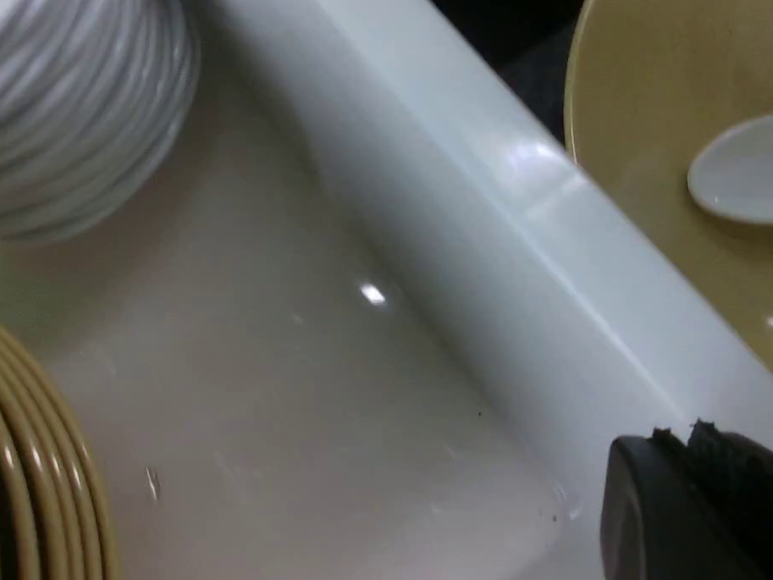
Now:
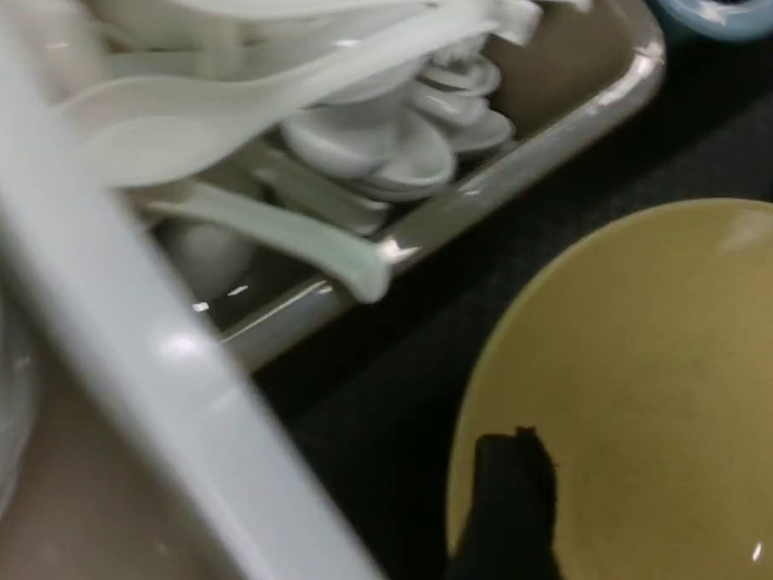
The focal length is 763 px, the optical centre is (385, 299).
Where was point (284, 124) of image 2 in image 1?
out of view
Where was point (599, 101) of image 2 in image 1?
out of view
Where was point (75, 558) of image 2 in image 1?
[229, 254]
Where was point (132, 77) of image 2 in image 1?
out of view
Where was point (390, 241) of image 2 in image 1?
out of view
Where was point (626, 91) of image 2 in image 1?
out of view
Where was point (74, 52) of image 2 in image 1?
out of view
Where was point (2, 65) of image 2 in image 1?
out of view
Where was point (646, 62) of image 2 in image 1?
out of view
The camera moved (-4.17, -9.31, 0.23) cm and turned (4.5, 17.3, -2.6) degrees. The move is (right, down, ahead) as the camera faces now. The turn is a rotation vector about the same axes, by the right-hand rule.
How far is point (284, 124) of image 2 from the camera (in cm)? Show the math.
Same point in image 1: out of view, so can't triangulate
Depth ≈ 26.8 cm
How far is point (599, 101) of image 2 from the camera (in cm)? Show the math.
Same point in image 1: out of view, so can't triangulate
Depth ≈ 28.1 cm
